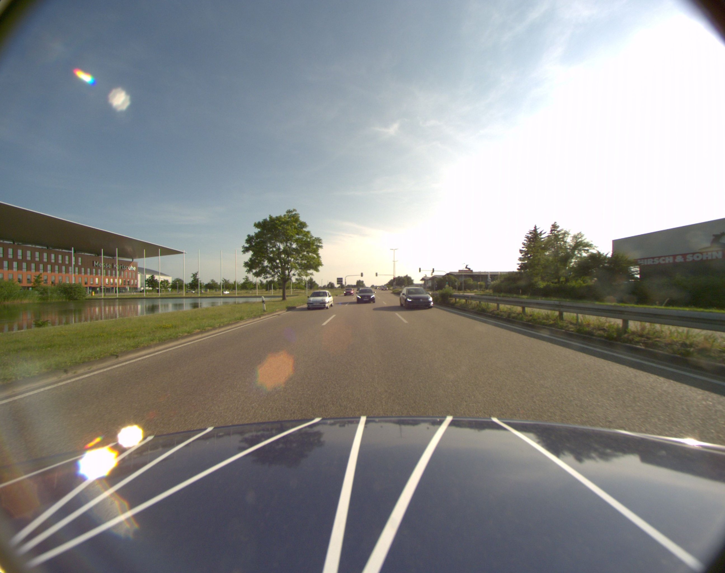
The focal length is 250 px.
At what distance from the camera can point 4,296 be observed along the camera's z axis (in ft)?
145

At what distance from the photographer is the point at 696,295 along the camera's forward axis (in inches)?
878

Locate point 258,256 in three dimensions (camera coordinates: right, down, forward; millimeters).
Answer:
(-14223, -4462, 34478)

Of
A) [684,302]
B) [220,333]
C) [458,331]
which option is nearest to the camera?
[458,331]

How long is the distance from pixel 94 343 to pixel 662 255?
55.1 meters

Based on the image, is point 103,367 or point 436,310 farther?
point 436,310

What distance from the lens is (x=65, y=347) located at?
8.84 metres

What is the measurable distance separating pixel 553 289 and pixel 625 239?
12.1 meters

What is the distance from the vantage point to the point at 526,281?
5479cm

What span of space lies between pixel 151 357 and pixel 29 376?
6.70ft

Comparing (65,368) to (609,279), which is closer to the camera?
(65,368)

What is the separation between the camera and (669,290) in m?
24.3

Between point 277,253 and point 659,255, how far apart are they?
170ft

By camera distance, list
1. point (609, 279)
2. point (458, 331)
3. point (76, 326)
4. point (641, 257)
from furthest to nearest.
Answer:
point (641, 257), point (609, 279), point (76, 326), point (458, 331)

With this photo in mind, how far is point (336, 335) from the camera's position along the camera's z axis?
29.2ft

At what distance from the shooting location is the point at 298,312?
17935mm

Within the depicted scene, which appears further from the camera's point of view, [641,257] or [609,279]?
[641,257]

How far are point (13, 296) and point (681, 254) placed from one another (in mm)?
102083

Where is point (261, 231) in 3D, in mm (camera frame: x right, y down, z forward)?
(-13749, -7739, 34107)

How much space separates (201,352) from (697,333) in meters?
11.0

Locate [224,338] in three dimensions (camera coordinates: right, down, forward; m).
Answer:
(-4.94, 1.76, 9.02)

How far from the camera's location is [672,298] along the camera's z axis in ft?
79.2

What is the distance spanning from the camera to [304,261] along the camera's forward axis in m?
35.3
